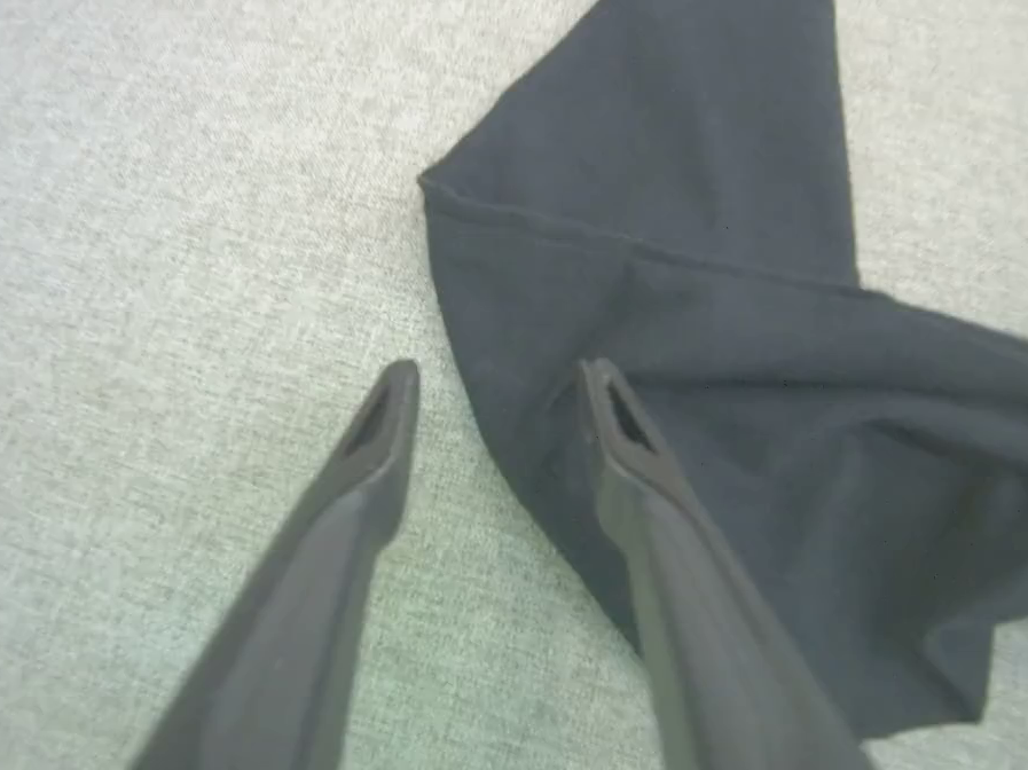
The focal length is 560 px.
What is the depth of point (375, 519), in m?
0.08
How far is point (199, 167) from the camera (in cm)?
15.2
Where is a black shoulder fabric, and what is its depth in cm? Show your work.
Position in the image: (925, 456)
Edge pixels: (522, 78), (1018, 616)
Size in the image = sqrt((1018 - 522)^2 + (616 - 78)^2) = 732 px
Real size ≈ 17.1 cm
Depth = focal length * real size / size in the image = 560 * 17.1 / 732 = 13.1 cm
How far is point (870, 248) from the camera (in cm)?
14.1
